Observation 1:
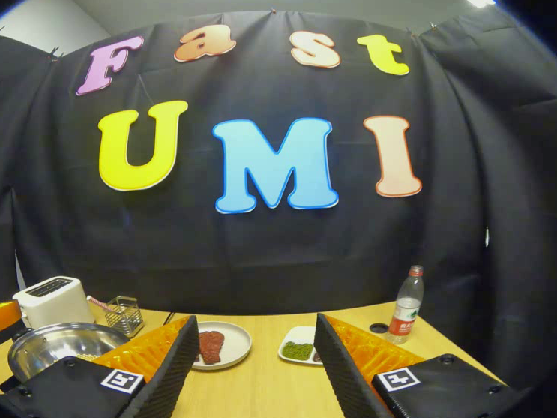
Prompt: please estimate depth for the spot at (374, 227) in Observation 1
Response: 0.702 m

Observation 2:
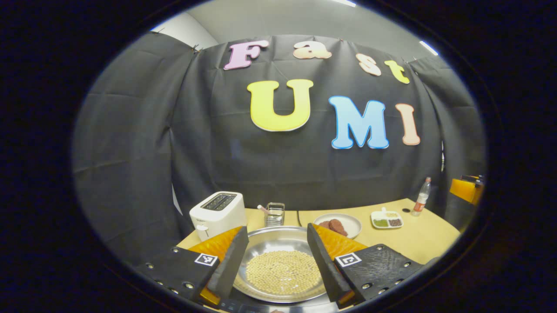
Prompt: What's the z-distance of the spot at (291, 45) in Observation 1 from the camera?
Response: 0.695 m

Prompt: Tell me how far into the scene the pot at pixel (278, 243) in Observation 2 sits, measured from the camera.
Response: 0.356 m

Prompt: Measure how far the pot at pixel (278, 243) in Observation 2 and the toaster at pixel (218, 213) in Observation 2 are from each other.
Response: 0.213 m

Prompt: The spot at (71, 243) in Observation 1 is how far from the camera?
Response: 0.612 m

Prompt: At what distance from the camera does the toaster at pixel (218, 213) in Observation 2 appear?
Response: 0.366 m

